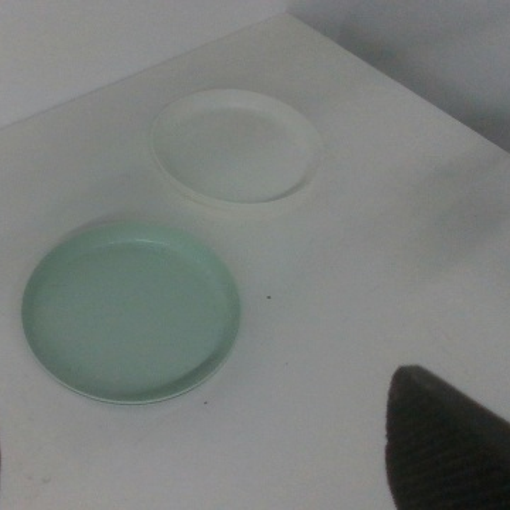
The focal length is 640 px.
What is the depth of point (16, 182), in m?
0.66
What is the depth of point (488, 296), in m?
0.59
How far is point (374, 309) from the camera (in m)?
0.57
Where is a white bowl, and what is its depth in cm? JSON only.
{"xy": [234, 145], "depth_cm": 70.5}
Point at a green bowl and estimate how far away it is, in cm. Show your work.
Pixel: (129, 312)
Edge pixels: (21, 312), (238, 312)
Span in pixels = 238 - 21 = 217 px
Real span ≈ 18.4 cm
Depth = focal length * real span / span in pixels = 640 * 18.4 / 217 = 54.3 cm
